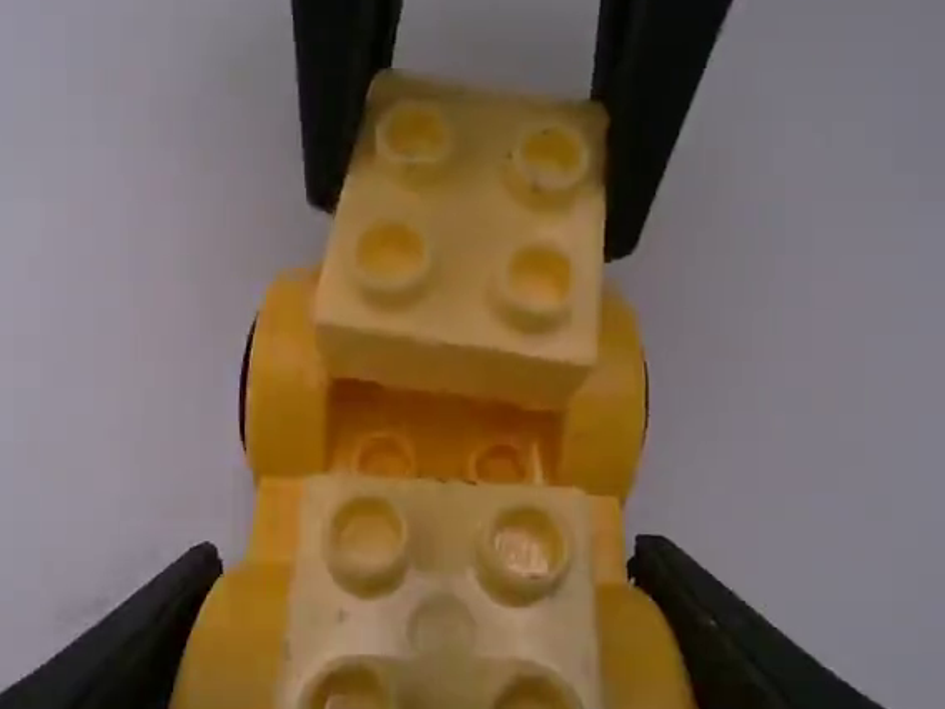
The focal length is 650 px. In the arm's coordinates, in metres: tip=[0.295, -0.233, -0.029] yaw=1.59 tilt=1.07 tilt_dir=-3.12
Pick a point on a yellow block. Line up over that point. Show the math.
Yellow block: pixel (463, 185)
Where the gripper would land: (430, 576)
Error right in the picture ≈ 0.006 m
Error up in the picture ≈ 0.035 m
Picture right, in the arm's axes = (cos(yaw), sin(yaw)) = (cos(1.59), sin(1.59)) = (-0.019, 1.000)
Picture up, in the arm's axes = (-sin(yaw), cos(yaw)) = (-1.000, -0.019)
Move = error right * picture right + error up * picture up = 0.006 * (-0.019, 1.000) + 0.035 * (-1.000, -0.019) = (-0.035, 0.005) m
New position = tip + move = (0.295, -0.233) + (-0.035, 0.005) = (0.260, -0.228) m
Distance to move = sqrt((-0.035)^2 + 0.005^2) = 0.035 m
Lined up before the move (within 0.02 m)? 0.035 >= 0.02, so no
